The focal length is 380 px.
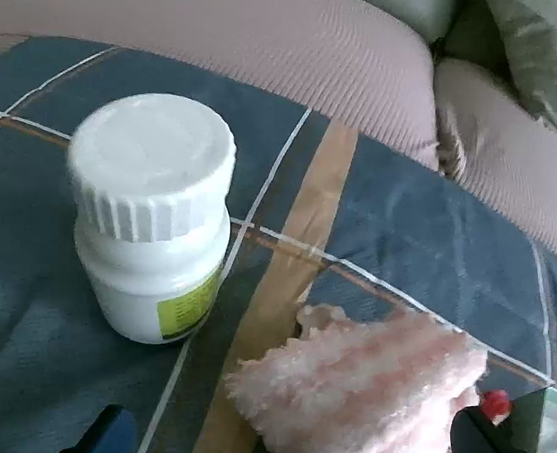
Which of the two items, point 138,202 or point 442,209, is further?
point 442,209

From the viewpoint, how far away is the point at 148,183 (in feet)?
0.299

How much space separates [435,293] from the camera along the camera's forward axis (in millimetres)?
210

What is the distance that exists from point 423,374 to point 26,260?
0.187 metres

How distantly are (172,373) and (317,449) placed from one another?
7.2 centimetres

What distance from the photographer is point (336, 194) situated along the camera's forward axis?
235mm

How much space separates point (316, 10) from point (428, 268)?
45.7cm

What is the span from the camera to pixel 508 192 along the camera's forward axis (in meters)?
0.359

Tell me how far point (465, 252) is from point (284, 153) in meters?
0.144

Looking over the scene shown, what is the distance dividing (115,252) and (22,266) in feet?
0.307

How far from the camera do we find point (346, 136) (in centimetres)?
28.9

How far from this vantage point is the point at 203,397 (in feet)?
0.475

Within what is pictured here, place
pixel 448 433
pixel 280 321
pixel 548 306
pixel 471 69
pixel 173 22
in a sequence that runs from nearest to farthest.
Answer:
1. pixel 448 433
2. pixel 280 321
3. pixel 548 306
4. pixel 173 22
5. pixel 471 69

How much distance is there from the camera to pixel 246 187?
22.3cm

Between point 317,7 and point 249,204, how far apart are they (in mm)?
456

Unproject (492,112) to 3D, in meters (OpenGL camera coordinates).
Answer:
(0.310, 0.184, -0.474)

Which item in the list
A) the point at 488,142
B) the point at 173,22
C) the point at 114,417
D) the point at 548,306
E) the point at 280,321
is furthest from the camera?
the point at 488,142

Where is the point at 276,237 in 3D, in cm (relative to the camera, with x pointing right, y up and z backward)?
(-0.1, -0.6, -20.4)

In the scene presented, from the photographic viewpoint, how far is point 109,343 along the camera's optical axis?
0.483 ft

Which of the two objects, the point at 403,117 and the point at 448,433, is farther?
the point at 403,117

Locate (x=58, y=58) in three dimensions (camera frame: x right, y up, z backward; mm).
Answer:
(-196, 164, -274)

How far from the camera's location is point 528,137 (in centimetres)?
45.2

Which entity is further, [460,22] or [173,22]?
[460,22]
